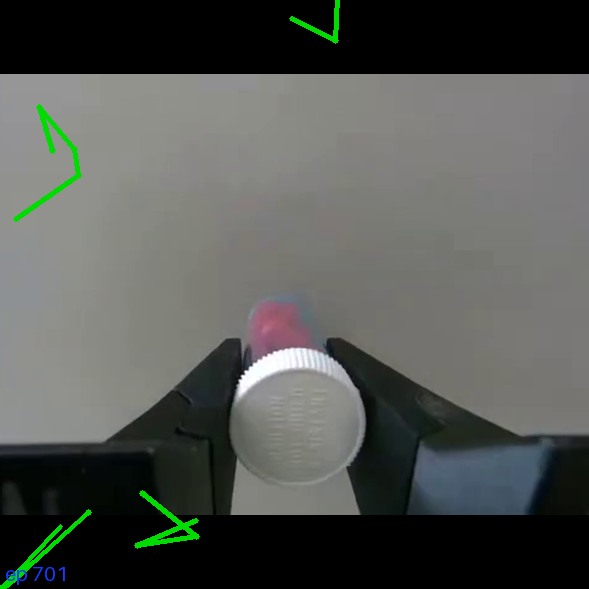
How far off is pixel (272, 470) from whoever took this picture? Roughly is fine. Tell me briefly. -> That's 7 centimetres.
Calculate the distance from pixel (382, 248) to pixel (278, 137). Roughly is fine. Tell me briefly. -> About 5 centimetres.
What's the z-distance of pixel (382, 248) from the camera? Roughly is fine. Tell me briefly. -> Roughly 14 centimetres from the viewpoint.
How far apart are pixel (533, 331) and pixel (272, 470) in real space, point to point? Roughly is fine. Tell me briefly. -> About 10 centimetres, straight-line.
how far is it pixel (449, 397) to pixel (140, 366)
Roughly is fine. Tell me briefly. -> 13 centimetres
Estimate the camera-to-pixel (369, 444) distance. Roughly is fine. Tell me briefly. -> Looks like 8 centimetres.
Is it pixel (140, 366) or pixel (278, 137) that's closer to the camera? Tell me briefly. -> Going with pixel (278, 137).
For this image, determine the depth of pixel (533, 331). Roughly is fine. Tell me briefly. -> I'd estimate 14 centimetres.
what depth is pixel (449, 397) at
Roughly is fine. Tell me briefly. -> Estimated at 15 centimetres.
